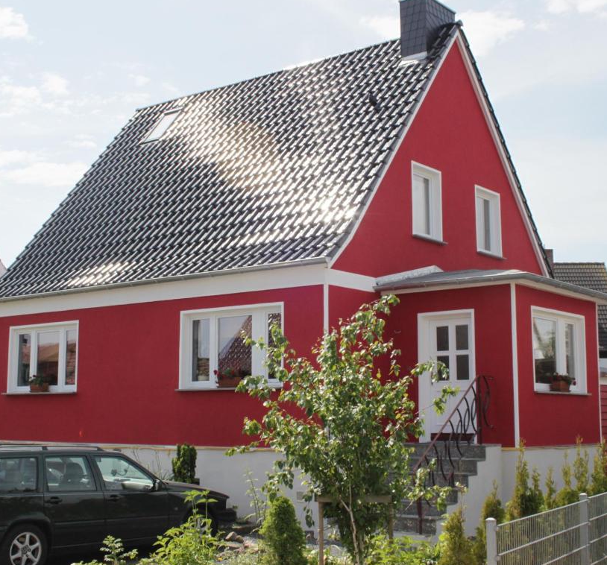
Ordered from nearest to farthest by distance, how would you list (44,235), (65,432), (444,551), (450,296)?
(444,551), (450,296), (65,432), (44,235)

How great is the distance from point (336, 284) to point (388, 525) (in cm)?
624

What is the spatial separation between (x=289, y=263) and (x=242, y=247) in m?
1.82

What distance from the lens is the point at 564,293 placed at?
51.0 ft

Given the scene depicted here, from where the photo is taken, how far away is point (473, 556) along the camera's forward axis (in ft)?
24.7

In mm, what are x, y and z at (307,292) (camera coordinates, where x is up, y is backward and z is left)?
(-158, -14266, -64)

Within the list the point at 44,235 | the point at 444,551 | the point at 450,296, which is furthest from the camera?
the point at 44,235

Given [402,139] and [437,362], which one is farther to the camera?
[402,139]

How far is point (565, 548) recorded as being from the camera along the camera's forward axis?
855 cm

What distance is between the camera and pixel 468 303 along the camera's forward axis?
1460cm

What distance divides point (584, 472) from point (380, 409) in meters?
4.07

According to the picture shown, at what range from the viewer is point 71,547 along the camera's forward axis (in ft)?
34.6

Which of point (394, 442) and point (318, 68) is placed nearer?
point (394, 442)

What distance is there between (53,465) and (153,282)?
19.0 feet

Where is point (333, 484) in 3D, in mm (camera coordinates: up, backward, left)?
(-1781, -8025, -267)

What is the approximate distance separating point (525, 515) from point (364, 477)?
2.11 m

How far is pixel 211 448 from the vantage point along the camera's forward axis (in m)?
15.2

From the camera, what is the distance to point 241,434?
14838 millimetres

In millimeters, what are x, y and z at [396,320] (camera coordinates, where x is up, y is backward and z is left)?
(-653, -15454, -1579)

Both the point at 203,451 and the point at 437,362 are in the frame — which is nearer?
the point at 437,362

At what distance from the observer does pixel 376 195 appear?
51.0ft

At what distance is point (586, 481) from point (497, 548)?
4.60 metres

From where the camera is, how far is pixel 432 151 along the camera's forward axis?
1753cm
